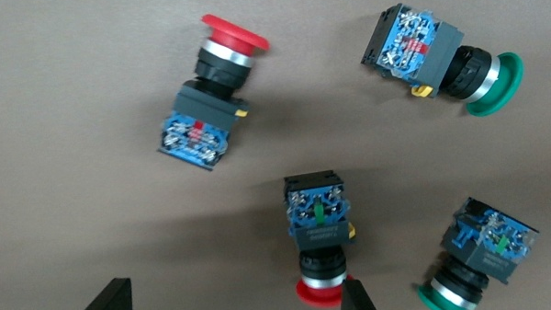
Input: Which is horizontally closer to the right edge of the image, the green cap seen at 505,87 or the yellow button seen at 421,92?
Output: The green cap
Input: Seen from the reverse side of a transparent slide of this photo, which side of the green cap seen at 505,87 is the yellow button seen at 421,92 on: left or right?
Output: Right
